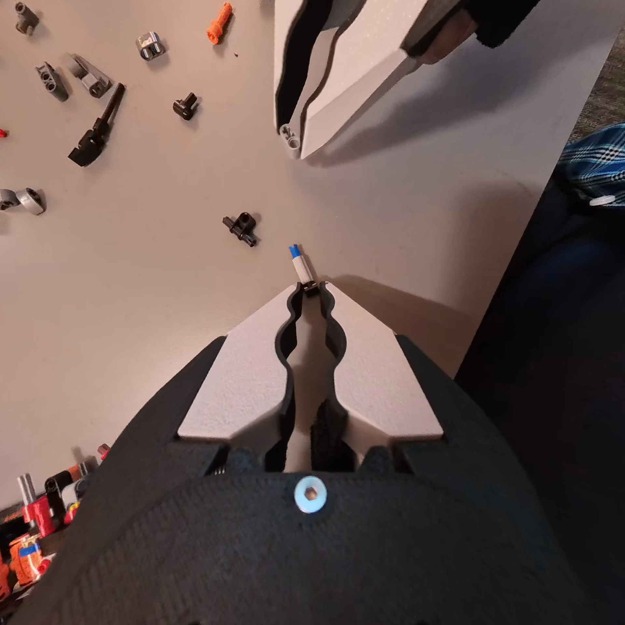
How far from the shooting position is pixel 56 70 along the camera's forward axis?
175 mm

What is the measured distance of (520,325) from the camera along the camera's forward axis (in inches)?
5.55

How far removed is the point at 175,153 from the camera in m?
0.165

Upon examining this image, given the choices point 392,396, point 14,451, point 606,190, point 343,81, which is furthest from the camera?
point 14,451

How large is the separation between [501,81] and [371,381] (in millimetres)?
193

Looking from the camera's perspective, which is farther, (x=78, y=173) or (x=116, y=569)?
(x=78, y=173)

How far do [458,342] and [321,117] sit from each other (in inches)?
5.20

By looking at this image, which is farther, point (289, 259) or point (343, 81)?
point (289, 259)

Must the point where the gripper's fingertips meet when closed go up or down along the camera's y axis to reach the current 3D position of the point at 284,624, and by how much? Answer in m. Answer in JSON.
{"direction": "down", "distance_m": 0.058}

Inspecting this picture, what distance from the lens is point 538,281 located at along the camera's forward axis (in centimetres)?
14.5

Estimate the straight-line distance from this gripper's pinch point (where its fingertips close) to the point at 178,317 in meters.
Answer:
0.084

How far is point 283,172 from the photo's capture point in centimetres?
15.9

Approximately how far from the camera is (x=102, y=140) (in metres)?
0.167

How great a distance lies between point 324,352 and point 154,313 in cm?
10.7

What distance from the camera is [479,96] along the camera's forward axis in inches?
5.96

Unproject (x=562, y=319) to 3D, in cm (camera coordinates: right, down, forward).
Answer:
(12.5, 0.3, 13.1)

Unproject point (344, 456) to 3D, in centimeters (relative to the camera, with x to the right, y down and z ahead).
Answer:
(1.8, 8.0, 14.6)

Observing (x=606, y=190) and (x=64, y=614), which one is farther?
(x=606, y=190)

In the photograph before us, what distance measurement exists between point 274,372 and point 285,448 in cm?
9.3

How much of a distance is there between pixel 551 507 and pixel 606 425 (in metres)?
0.042

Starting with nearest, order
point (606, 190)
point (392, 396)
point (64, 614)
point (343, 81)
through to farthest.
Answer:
point (64, 614) → point (392, 396) → point (343, 81) → point (606, 190)

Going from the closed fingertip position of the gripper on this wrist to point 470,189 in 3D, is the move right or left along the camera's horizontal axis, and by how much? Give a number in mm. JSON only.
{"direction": "right", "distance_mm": 90}

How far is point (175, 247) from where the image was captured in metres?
0.162

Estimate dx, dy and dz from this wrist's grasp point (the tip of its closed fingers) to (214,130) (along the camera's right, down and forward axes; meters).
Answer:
(-0.061, -0.098, 0.012)

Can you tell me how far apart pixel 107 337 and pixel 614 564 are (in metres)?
0.264

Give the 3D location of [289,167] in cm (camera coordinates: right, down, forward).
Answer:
(-1.4, -8.8, 15.9)

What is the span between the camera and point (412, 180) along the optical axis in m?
0.153
